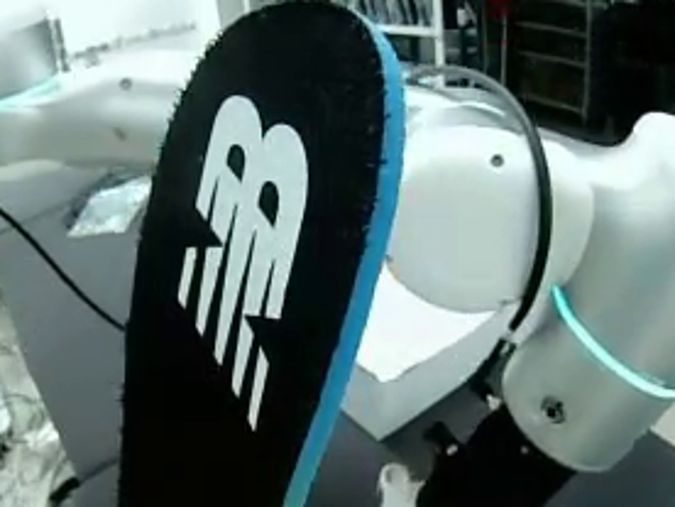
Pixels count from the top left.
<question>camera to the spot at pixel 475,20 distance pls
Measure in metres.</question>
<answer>about 3.214 m</answer>
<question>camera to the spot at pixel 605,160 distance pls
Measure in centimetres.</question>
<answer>about 23.5 cm</answer>
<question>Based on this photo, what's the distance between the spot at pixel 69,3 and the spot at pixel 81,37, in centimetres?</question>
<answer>about 35.4 cm</answer>
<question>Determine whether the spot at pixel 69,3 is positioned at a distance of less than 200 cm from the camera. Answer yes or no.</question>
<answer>no</answer>
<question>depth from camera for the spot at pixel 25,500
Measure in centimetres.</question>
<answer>about 138.5 cm</answer>
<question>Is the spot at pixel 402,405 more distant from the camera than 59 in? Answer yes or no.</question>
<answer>no</answer>
